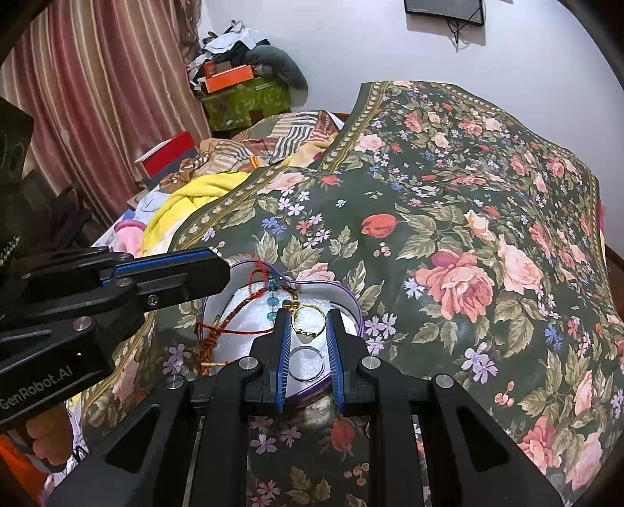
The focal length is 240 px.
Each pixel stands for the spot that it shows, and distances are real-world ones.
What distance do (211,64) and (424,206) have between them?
5.145ft

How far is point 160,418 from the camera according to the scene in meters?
0.048

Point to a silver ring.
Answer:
[307, 362]

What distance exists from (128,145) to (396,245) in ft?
5.584

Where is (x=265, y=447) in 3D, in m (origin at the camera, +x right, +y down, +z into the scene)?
(-0.023, 0.114, 0.111)

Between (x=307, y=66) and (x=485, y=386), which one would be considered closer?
(x=485, y=386)

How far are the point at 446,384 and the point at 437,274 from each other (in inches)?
3.94

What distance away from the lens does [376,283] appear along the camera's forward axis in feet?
0.528

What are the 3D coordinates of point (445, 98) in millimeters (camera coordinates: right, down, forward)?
(358, -403, 430)

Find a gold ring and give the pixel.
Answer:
[307,321]

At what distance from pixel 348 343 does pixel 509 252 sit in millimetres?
174

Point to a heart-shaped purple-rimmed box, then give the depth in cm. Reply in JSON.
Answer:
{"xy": [353, 298], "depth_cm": 13.5}

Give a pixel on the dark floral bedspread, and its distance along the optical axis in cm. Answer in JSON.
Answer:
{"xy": [468, 234], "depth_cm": 16.3}

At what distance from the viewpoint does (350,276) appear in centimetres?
17.2

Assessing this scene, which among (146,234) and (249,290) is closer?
(249,290)

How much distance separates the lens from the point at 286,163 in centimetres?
47.7

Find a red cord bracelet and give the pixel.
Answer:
(230, 331)

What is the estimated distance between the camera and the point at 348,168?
1.251 ft

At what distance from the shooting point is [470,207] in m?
0.184

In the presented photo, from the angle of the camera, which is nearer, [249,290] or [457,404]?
[457,404]

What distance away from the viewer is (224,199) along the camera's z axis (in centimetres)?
28.0

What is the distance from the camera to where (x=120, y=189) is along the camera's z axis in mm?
1175
